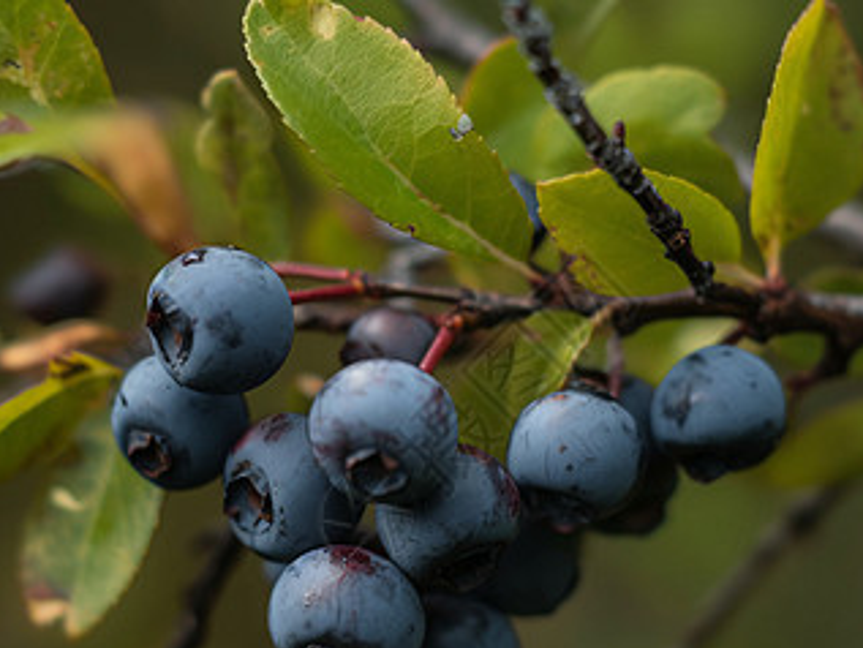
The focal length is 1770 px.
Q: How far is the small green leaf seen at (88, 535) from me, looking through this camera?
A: About 15.7 centimeters.
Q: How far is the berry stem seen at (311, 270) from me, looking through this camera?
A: About 14.3 centimeters.
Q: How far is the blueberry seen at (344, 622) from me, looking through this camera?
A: About 12.5 centimeters.
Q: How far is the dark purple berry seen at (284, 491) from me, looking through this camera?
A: About 12.9 centimeters.
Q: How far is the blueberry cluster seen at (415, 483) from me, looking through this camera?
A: About 12.3 centimeters.
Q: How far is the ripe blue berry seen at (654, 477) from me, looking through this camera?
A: About 14.7 centimeters.
